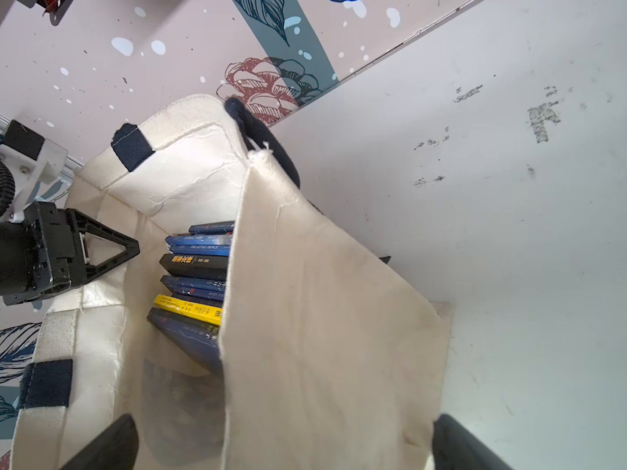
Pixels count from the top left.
Operator: what's the forward distance to the books seen at (194, 283) from the fingertips along the tool axis
Roughly is fine.
Robot: The books seen at (194, 283): 0.19 meters.
Operator: What's the lateral misalignment of the books seen at (194, 283) relative to the jaws? Roughly is fine.
Robot: Looks like 0.09 meters left.
